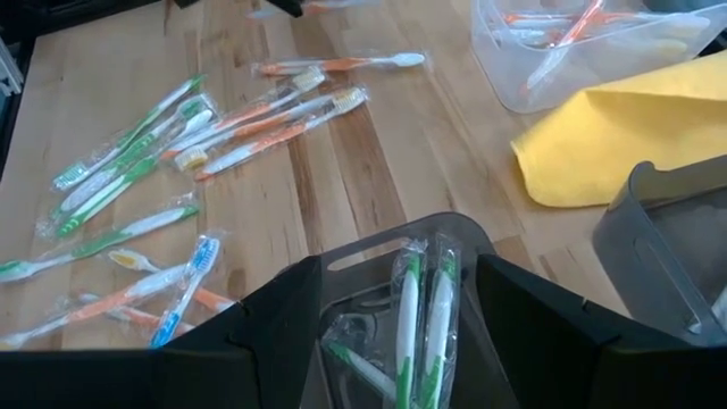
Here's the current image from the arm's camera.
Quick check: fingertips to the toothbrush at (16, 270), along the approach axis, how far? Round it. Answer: 8 in
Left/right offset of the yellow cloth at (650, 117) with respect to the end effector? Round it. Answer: right by 9 in
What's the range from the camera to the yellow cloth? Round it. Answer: 12 in
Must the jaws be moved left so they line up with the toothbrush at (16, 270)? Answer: yep
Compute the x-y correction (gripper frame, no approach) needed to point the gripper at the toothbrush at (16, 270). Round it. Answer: left by 13 in; down by 5 in
